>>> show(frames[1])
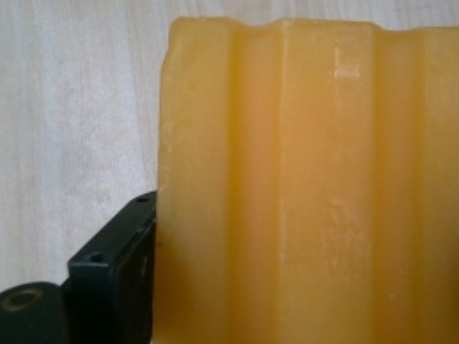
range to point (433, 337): 0.068 metres
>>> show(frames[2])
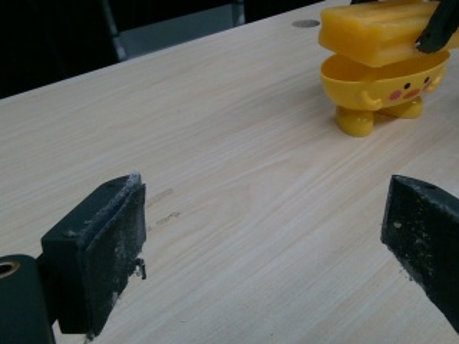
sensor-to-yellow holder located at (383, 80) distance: 0.252 metres
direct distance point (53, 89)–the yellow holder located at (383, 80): 0.411 metres
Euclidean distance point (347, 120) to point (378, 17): 0.087 metres
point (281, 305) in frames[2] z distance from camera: 0.179 metres
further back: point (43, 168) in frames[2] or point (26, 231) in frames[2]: point (43, 168) in frames[2]
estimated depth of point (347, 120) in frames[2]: 0.286 metres
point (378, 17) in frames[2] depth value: 0.239 metres
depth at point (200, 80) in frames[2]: 0.407 metres
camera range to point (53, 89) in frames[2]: 0.431 metres
